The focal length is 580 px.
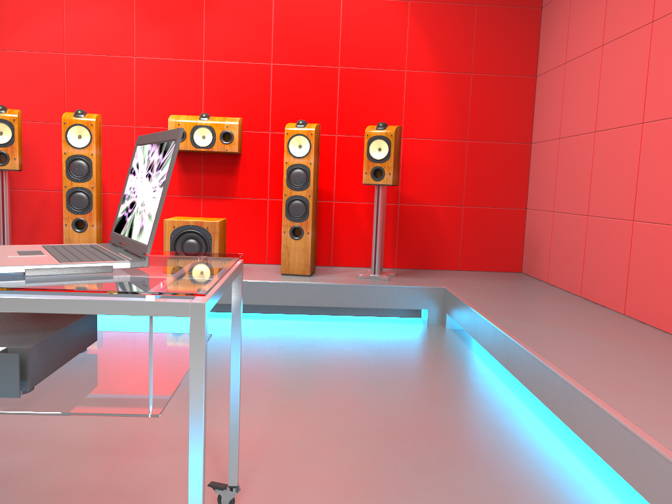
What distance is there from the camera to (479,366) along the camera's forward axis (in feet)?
9.58

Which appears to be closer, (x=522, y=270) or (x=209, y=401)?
(x=209, y=401)

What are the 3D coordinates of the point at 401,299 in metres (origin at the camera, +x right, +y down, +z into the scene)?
(0.42, 0.31, 3.75)

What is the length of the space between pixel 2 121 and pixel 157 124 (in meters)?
1.00

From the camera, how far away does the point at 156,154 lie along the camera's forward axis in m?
1.27

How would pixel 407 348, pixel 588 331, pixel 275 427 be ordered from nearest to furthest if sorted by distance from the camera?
1. pixel 275 427
2. pixel 588 331
3. pixel 407 348

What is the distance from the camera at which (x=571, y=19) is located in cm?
385

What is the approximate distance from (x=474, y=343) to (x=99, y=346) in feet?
7.99

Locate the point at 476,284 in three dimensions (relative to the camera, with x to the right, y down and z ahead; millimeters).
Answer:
(947, 219, 3916)

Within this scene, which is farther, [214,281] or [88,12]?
[88,12]

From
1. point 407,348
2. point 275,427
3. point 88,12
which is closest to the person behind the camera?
point 275,427

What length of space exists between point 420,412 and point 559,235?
2.14 meters

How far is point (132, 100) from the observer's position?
4290 mm

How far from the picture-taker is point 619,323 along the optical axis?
2.89 m

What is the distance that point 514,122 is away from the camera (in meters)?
4.44

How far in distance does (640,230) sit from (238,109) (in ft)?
9.25

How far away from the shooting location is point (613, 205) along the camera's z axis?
3.24 m

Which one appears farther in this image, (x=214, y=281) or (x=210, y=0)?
(x=210, y=0)

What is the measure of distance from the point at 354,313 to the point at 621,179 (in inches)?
71.6

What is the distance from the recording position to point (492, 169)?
447cm

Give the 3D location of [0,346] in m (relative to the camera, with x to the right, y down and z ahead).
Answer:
(-0.58, 0.16, 1.01)

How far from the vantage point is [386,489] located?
66.6 inches

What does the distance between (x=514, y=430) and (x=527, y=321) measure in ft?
2.68
